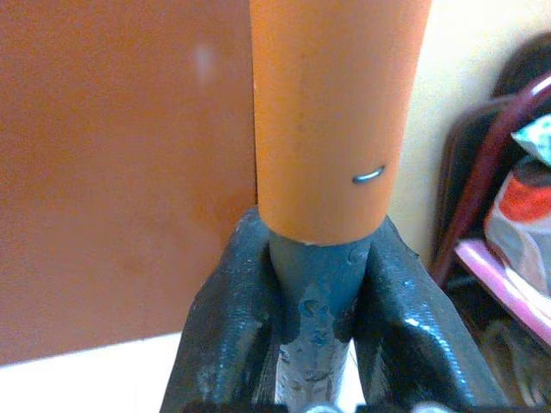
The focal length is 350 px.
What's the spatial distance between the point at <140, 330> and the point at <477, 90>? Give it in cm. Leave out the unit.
101.8

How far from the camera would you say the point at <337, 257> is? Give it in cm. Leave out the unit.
6.1

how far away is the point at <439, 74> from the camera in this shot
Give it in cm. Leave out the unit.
77.4

